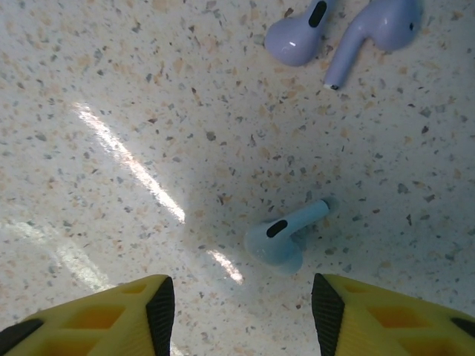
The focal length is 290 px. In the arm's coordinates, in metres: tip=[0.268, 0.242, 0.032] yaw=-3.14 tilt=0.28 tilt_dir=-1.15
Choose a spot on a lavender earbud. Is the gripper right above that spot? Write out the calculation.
Lavender earbud: pixel (297, 33)
Spot straight below the gripper: (248, 257)
Gap right in the image ≈ 0.016 m
Gap up in the image ≈ 0.077 m
Image right, in the arm's axes = (cos(yaw), sin(yaw)) = (cos(-3.14), sin(-3.14)) = (-1.000, -0.002)
Image up, in the arm's axes = (-sin(yaw), cos(yaw)) = (0.002, -1.000)
Move = gap right · image right + gap up · image up = 0.016 · (-1.000, -0.002) + 0.077 · (0.002, -1.000) = (-0.016, -0.077) m
Goal = tip + move = (0.268, 0.242) + (-0.016, -0.077) = (0.252, 0.165) m
Length of the move = √((-0.016)² + (-0.077)²) = 0.079 m
Lined up (within 0.02 m)? 0.079 ≥ 0.02, so no
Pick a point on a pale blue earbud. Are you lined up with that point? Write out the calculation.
Pale blue earbud: pixel (286, 236)
Spot straight below the gripper: (248, 257)
Gap right in the image ≈ 0.014 m
Gap up in the image ≈ 0.011 m
Image right, in the arm's axes = (cos(yaw), sin(yaw)) = (cos(-3.14), sin(-3.14)) = (-1.000, -0.002)
Image up, in the arm's axes = (-sin(yaw), cos(yaw)) = (0.002, -1.000)
Move = gap right · image right + gap up · image up = 0.014 · (-1.000, -0.002) + 0.011 · (0.002, -1.000) = (-0.014, -0.011) m
Goal = tip + move = (0.268, 0.242) + (-0.014, -0.011) = (0.254, 0.231) m
Length of the move = √((-0.014)² + (-0.011)²) = 0.018 m
Lined up (within 0.02 m)? 0.018 < 0.02, so yes
